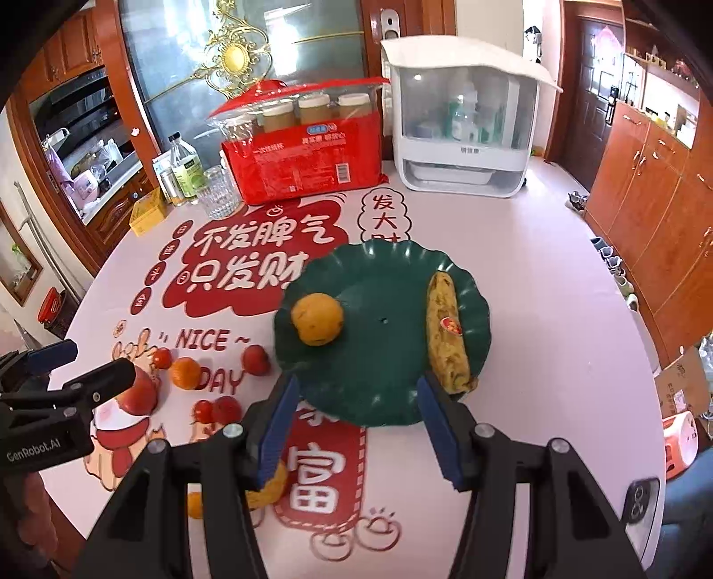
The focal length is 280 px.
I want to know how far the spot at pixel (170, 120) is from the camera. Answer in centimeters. 47.0
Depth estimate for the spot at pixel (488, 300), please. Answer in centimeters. 31.7
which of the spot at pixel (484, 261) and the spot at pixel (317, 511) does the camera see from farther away spot at pixel (484, 261)
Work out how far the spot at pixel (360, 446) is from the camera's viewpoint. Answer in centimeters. 23.4
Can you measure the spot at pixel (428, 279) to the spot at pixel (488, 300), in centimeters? 8.3
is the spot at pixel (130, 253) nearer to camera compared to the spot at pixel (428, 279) No.
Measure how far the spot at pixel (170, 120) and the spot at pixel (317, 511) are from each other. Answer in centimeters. 87.2
